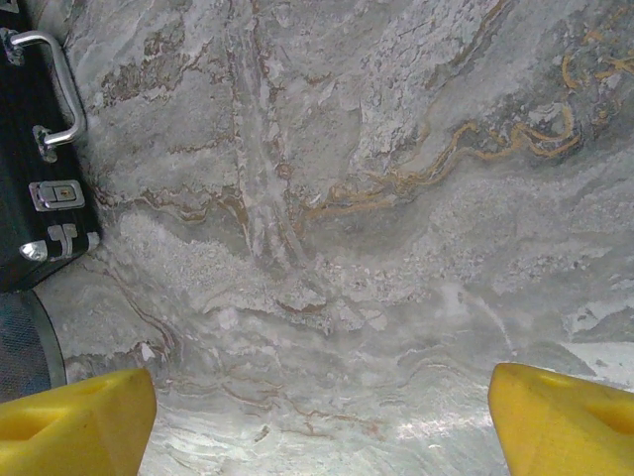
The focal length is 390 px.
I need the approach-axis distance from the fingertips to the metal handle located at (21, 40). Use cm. 32.4cm
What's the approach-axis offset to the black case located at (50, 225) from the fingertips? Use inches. 9.4in
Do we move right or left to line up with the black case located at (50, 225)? Left
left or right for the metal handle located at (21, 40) Left
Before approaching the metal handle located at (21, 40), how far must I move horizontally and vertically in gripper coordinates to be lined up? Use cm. Left 27.0cm and up 8.6cm
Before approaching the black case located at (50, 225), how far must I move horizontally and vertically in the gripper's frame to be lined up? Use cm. Left 23.4cm and down 6.0cm
